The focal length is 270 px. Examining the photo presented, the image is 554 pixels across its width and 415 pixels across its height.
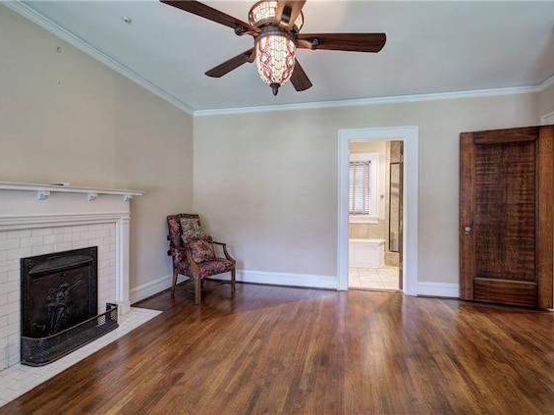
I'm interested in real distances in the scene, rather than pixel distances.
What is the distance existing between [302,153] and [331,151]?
42 cm

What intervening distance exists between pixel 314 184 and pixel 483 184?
2.06 meters

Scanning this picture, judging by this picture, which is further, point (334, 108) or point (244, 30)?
point (334, 108)

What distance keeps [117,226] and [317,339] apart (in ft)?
7.52

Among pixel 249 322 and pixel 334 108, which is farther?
pixel 334 108

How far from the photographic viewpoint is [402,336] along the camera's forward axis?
2.41m

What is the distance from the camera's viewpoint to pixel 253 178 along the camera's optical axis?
4.03m

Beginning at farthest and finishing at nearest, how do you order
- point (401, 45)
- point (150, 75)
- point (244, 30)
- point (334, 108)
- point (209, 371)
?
point (334, 108), point (150, 75), point (401, 45), point (209, 371), point (244, 30)

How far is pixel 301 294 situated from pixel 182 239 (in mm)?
1734

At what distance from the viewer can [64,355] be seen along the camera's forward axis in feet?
6.90

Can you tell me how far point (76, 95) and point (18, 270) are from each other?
1562 mm

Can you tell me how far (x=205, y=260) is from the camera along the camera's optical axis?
3484mm

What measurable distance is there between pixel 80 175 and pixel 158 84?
1499mm

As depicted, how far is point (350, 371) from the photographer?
6.25 feet

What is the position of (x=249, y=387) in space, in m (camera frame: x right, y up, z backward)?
(-0.17, -1.18, -1.76)

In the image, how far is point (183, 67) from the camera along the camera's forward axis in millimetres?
2883

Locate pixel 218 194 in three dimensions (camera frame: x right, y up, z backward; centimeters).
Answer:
(-90, 20, -419)

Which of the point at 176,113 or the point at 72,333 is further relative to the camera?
the point at 176,113

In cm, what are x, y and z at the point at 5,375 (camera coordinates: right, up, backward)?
(-184, -114, -187)

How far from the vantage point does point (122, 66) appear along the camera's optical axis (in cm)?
290

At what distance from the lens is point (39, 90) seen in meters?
2.21

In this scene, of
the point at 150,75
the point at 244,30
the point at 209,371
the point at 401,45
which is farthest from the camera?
the point at 150,75

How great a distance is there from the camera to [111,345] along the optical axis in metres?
2.27
